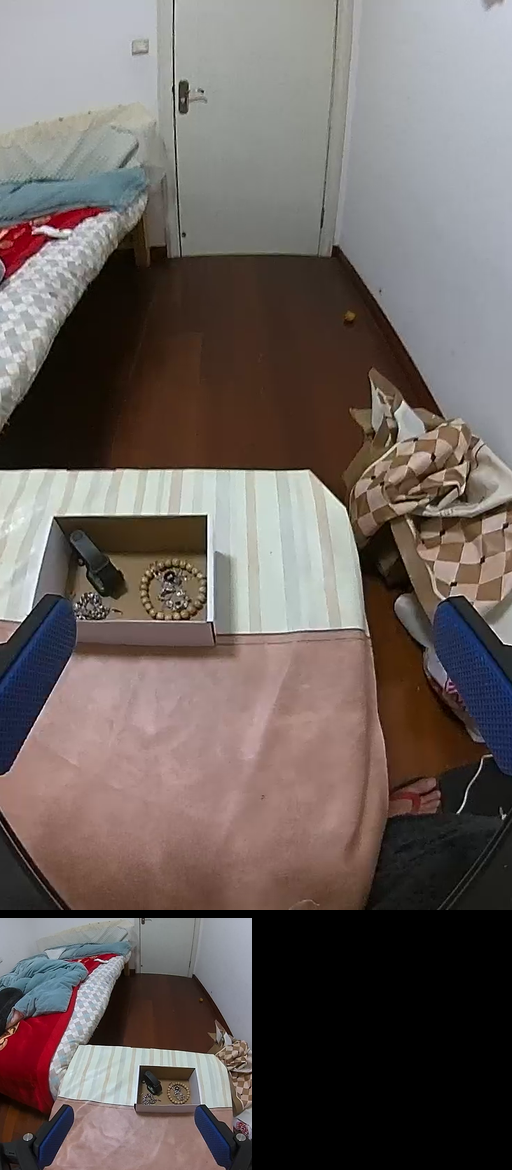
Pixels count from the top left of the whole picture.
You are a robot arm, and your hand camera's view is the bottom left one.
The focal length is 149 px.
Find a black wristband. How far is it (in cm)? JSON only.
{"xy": [152, 1082], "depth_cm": 42.0}
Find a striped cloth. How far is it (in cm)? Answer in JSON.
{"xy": [103, 1072], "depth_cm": 49.2}
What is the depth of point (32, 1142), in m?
0.06
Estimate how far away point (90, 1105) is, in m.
0.42
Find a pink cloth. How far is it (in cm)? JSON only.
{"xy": [132, 1155], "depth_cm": 34.2}
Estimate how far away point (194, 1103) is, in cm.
40.0
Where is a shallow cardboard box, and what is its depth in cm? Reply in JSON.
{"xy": [195, 1087], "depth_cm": 40.1}
